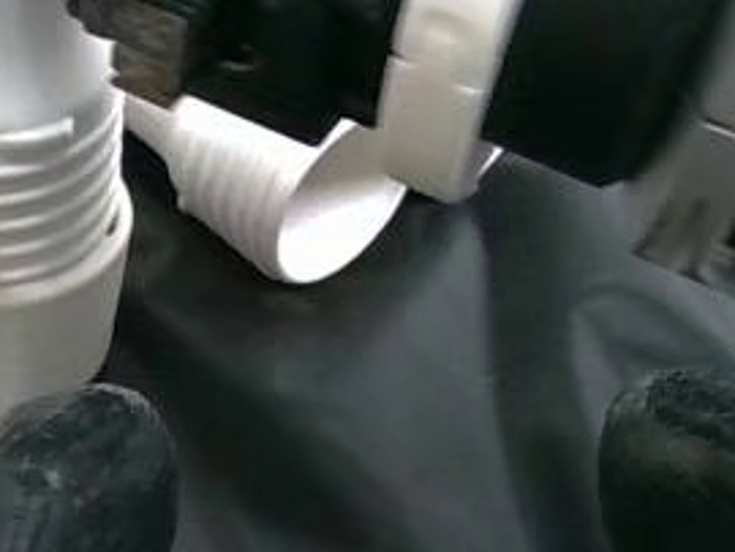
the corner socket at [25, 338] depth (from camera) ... 20.6 centimeters
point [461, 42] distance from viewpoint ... 10.9 centimeters
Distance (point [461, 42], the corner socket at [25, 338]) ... 12.6 centimeters
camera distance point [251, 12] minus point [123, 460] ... 3.5 centimeters
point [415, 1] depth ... 10.8 centimeters
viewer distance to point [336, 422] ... 24.9 centimeters
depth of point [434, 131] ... 11.6 centimeters
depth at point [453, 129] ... 11.4 centimeters
